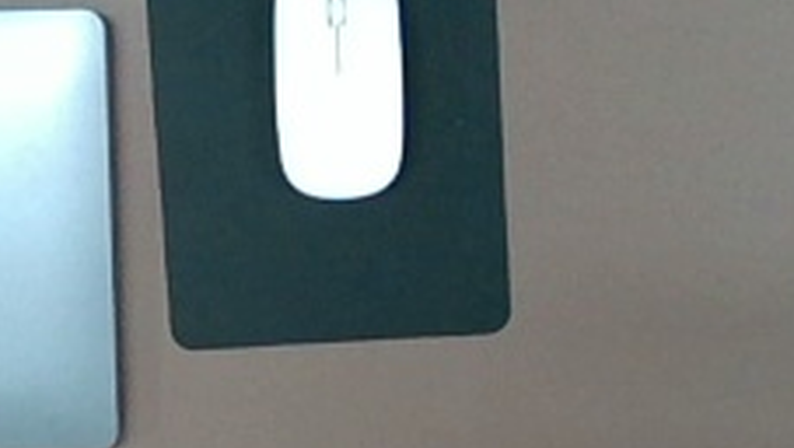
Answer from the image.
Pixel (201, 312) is 0.0 cm above the table.
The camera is 65.1 cm above the table.
